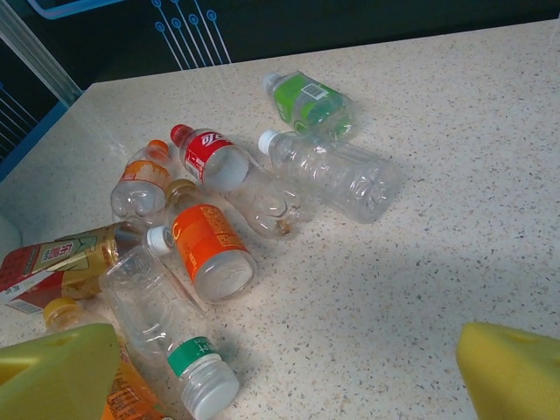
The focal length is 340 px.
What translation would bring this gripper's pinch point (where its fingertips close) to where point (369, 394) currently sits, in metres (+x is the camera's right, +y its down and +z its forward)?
(0.063, 0.098, 0.156)

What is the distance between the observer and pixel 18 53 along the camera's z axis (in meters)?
0.701

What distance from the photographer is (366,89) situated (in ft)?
1.534

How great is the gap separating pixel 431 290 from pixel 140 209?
1.001 ft

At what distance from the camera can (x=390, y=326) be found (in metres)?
0.273

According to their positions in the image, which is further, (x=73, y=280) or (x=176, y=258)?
(x=176, y=258)

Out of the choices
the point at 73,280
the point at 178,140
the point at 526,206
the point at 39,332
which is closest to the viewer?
the point at 526,206

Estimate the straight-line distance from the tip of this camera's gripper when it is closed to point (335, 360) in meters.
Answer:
0.200

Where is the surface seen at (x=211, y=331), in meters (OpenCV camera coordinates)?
(-0.065, 0.109, 0.317)

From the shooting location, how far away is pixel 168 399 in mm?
290

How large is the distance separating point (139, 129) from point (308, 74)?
297 millimetres

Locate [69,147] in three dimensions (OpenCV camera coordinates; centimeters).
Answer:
(-38.4, -12.0, 61.6)

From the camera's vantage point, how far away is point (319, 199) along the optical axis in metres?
0.344

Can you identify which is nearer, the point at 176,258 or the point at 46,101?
the point at 176,258

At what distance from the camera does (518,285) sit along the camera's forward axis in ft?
0.866

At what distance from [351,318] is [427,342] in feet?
0.197

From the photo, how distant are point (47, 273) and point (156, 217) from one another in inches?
4.62

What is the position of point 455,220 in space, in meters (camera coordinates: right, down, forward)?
(0.160, 0.007, 0.312)

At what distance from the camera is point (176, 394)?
291mm

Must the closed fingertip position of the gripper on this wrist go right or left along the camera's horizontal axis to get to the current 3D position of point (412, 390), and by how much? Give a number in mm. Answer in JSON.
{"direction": "right", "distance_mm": 92}

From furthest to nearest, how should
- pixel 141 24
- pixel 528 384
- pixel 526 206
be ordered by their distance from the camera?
pixel 141 24
pixel 526 206
pixel 528 384

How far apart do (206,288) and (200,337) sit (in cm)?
4.1

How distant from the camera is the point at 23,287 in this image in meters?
0.340

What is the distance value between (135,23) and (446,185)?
0.609 m

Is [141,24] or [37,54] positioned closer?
[141,24]

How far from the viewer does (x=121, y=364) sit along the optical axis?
10.83 inches

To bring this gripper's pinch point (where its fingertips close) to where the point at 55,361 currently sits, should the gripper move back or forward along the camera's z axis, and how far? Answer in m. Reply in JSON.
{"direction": "back", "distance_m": 0.023}
